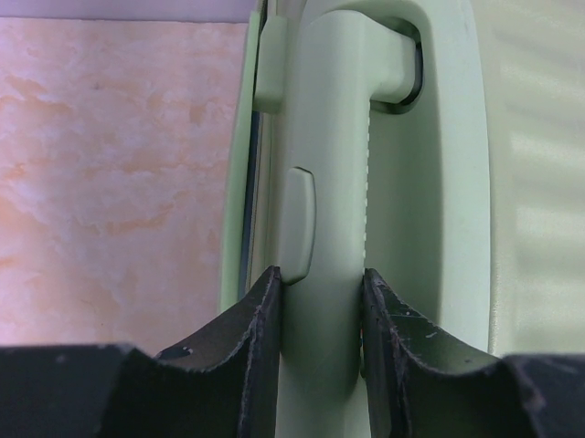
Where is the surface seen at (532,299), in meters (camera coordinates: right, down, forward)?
(0.102, 0.035, 0.160)

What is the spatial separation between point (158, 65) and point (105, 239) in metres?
0.163

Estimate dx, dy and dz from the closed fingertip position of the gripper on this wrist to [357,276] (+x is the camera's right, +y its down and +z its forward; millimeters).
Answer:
(9, -1, -23)

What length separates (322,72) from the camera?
14.0 cm

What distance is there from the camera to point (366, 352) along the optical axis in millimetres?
102

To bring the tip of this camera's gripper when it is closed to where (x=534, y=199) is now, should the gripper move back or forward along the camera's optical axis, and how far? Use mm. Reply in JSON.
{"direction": "forward", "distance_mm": 22}

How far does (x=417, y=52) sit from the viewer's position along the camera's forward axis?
0.478ft

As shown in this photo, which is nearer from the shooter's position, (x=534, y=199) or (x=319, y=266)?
(x=319, y=266)

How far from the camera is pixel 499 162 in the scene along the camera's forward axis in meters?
0.146

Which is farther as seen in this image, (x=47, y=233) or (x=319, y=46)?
(x=47, y=233)

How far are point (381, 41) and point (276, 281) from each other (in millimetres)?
94

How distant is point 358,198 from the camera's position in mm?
130

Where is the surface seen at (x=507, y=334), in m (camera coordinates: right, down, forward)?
(0.081, 0.044, 0.142)

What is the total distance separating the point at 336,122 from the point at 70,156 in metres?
0.292

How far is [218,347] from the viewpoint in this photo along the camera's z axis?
0.073 metres

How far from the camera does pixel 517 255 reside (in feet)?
0.508

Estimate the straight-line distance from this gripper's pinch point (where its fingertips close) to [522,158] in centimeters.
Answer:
10.8

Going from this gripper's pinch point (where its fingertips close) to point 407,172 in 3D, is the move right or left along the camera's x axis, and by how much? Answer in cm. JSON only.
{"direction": "right", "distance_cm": 3.1}

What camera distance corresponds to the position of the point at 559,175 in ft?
0.591

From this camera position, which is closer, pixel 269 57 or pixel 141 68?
pixel 269 57

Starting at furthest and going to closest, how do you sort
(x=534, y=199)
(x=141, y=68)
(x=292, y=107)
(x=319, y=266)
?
(x=141, y=68)
(x=534, y=199)
(x=292, y=107)
(x=319, y=266)

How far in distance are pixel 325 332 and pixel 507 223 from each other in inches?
3.26

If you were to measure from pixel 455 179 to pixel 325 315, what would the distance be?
6.7cm

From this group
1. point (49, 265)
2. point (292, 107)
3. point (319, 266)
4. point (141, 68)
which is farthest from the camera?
point (141, 68)

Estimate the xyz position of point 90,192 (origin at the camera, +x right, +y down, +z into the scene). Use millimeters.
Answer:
(-170, -22, 346)

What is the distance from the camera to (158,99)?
366 millimetres

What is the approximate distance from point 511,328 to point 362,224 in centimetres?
7.2
